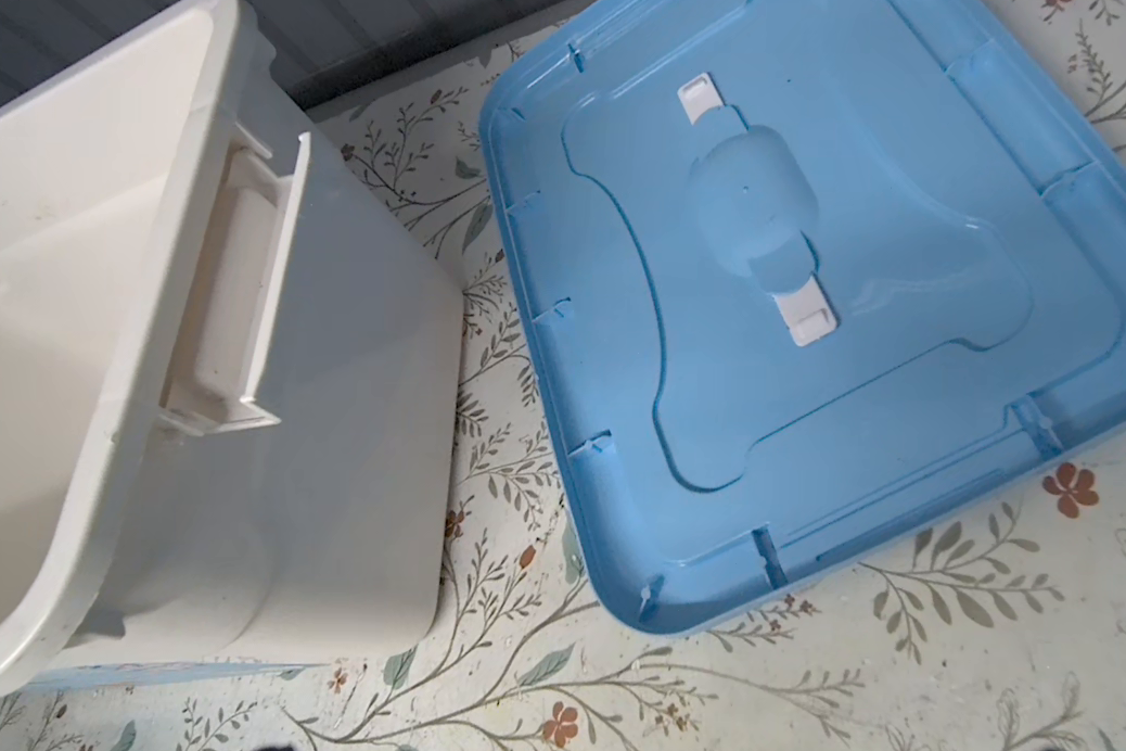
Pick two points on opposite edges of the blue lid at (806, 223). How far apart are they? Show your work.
True size: about 25.1 cm
Endpoints: (533, 357), (1065, 97)
Size in the image = sqrt((1065 - 533)^2 + (357 - 97)^2) = 592 px
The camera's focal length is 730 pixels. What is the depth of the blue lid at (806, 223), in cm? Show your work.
Depth = focal length * true size / size in the image = 730 * 25.1 / 592 = 31.0 cm
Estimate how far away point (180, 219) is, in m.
0.224
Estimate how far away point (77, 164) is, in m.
0.340
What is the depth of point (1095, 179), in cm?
27.7
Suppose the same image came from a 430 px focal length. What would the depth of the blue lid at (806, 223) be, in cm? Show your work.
Depth = focal length * true size / size in the image = 430 * 25.1 / 592 = 18.2 cm
